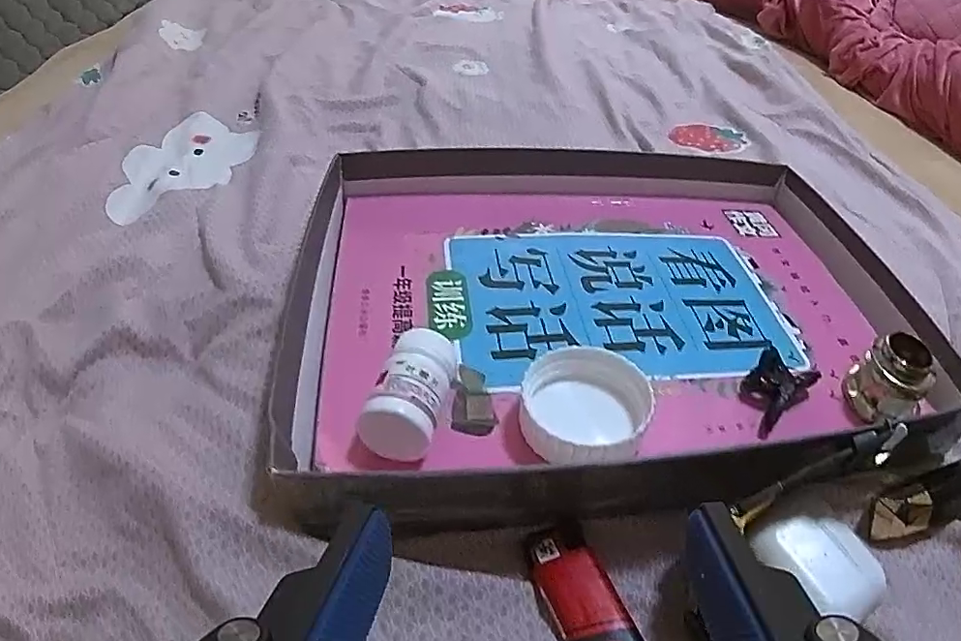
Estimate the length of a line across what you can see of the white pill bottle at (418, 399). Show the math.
Real size ≈ 2.6 cm
Endpoints: (380, 380), (446, 413)
Apparent size = √((446 − 380)² + (413 − 380)²) = 74 px
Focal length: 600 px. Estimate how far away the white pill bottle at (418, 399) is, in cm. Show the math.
Depth = focal length × real size ÷ apparent size = 600 × 2.6 ÷ 74 = 21.1 cm
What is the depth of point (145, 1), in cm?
84.7
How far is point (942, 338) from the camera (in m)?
0.25
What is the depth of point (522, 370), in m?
0.25
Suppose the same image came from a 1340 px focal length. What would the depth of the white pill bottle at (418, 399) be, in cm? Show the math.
Depth = focal length × real size ÷ apparent size = 1340 × 2.6 ÷ 74 = 47.1 cm
